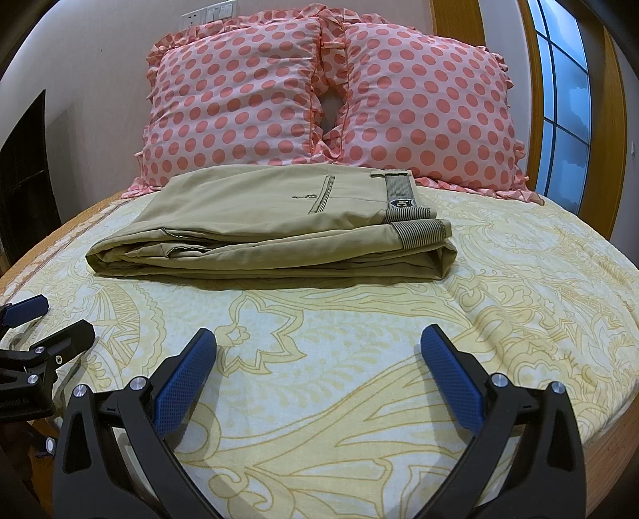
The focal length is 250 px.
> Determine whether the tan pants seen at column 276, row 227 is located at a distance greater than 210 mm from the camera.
nope
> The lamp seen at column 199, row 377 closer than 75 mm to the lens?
I can't spot any lamp.
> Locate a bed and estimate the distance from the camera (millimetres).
column 360, row 359, 108 mm
